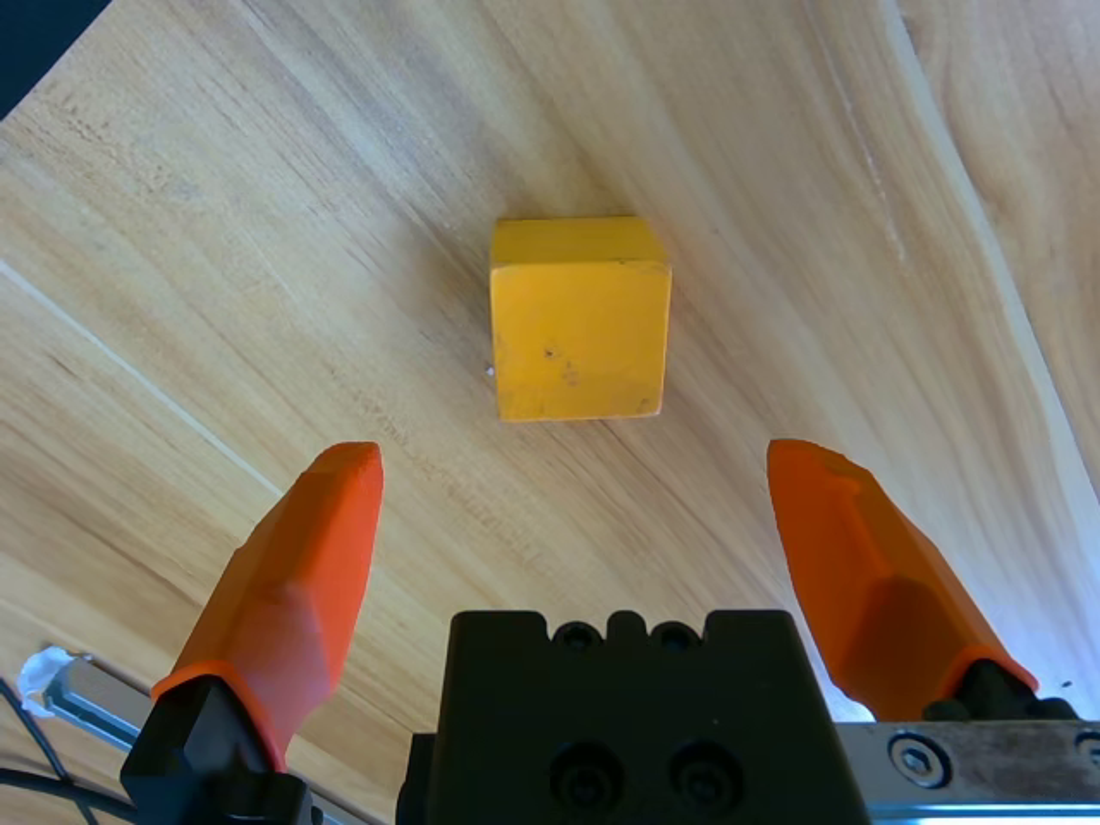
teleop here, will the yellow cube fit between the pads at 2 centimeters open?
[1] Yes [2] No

2

